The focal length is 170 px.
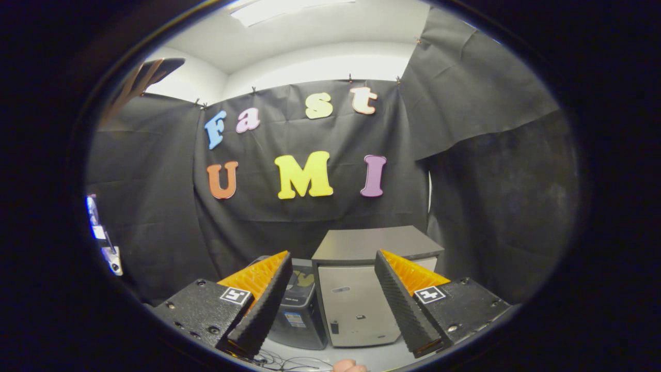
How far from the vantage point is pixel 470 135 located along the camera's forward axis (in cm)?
45.8

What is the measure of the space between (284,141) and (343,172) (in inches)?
18.36

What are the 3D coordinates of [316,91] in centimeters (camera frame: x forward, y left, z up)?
(104.3, 13.8, 83.3)

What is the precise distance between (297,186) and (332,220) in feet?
1.10

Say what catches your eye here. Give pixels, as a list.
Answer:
- pale tabletop (372,356)

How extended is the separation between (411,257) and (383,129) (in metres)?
0.91

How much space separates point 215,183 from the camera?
42.62 inches

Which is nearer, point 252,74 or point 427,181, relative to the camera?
point 427,181

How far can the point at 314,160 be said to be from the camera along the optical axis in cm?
102.8

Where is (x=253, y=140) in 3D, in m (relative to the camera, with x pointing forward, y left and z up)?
(1.068, 0.601, 0.404)

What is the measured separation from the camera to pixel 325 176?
1.02 metres

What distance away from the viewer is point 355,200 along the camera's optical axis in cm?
102.1

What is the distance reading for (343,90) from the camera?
1.04m

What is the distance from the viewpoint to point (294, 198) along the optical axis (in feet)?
3.43

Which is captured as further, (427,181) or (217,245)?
(217,245)

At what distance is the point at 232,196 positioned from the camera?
42.47 inches

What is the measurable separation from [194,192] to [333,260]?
136.5 cm
